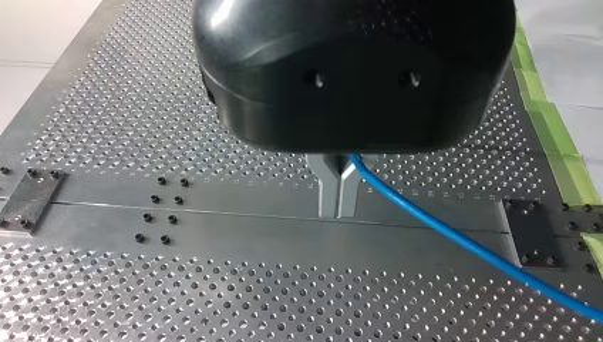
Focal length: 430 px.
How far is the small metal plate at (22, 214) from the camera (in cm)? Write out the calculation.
Real size ≈ 9.8 cm
Opposite edges: (11, 233), (46, 169)
Size in the image = √((46 − 11)² + (233 − 169)²) = 73 px
Depth = focal length × real size / size in the image = 430 × 9.8 / 73 = 57.7 cm
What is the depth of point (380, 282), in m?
0.486
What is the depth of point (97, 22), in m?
0.832
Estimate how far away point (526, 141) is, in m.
0.642
